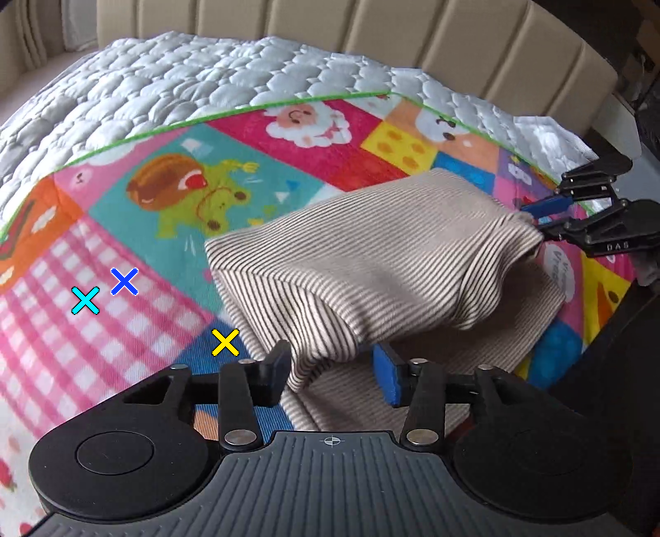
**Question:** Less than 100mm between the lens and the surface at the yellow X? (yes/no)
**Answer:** no

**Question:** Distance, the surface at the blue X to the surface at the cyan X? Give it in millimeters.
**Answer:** Just about 41mm.

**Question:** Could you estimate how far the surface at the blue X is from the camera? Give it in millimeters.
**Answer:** I'd estimate 225mm.

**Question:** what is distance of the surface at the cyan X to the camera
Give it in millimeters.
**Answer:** Looks like 200mm.

